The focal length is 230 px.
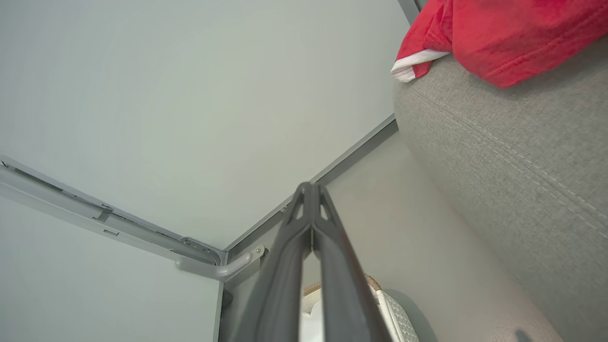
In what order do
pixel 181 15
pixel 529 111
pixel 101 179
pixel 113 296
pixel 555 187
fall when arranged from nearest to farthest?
pixel 555 187, pixel 529 111, pixel 181 15, pixel 113 296, pixel 101 179

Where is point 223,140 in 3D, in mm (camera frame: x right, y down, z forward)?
(-219, -82, 636)

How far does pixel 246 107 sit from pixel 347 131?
0.951 ft

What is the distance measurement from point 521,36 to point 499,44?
0.58 inches

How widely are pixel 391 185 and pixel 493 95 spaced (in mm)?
454

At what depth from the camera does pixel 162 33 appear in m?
0.470

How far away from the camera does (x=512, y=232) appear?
184 mm

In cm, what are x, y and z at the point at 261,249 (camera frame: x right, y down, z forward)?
(-13.8, 25.6, 75.3)

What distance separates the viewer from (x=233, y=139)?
0.640 meters

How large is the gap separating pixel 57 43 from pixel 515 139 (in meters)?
0.741

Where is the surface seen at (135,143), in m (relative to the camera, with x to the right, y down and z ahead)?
(-0.437, -0.070, 0.598)

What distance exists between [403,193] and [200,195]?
59.5cm

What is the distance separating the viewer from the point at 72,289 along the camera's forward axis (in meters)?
0.492

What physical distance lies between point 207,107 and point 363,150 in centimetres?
49.0

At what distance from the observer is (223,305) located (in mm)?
814

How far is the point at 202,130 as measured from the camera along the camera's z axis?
23.99 inches

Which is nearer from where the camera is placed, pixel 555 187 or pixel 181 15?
pixel 555 187

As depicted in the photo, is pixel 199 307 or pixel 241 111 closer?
pixel 241 111

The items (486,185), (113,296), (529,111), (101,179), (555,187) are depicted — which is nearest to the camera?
(555,187)

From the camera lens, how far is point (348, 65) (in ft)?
1.872

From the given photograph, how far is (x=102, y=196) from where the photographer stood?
2.216ft

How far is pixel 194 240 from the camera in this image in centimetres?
84.8

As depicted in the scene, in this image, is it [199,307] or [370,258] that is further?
[199,307]
